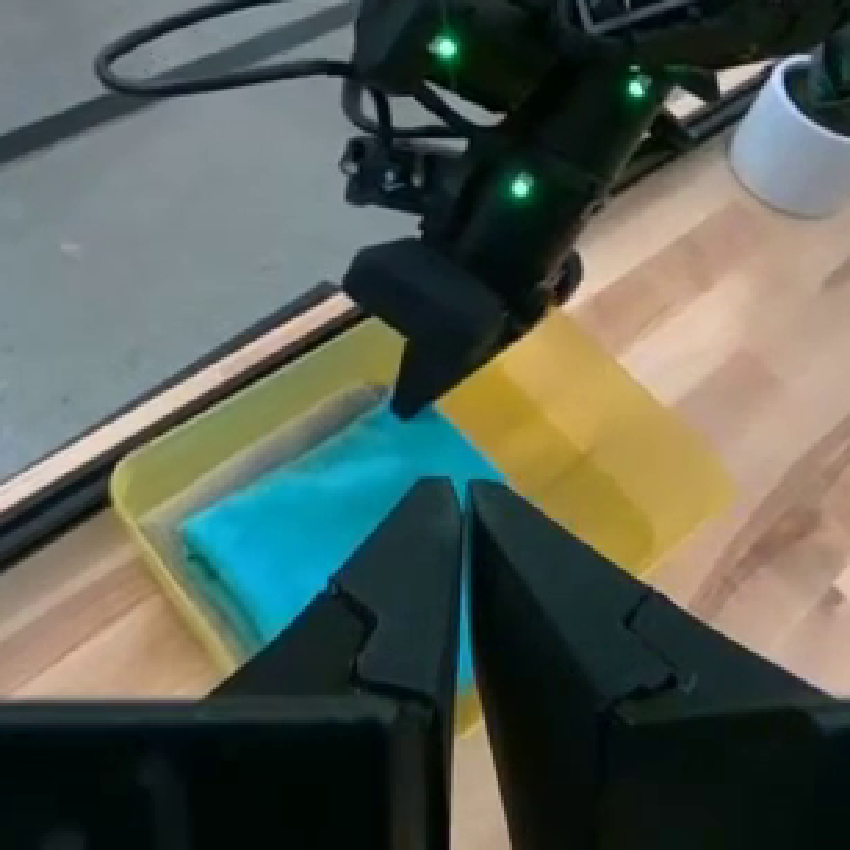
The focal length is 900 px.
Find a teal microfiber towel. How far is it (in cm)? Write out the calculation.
Position in the image: (275, 535)
Opposite edges: (211, 591), (449, 424)
Apparent size = sqrt((449 - 211)^2 + (591 - 424)^2) = 291 px
Physical size ≈ 14.7 cm
Distance = focal length * physical size / apparent size = 900 * 14.7 / 291 = 45.5 cm
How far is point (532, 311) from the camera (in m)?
0.438
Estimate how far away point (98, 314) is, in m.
1.531
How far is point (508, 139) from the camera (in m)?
0.386
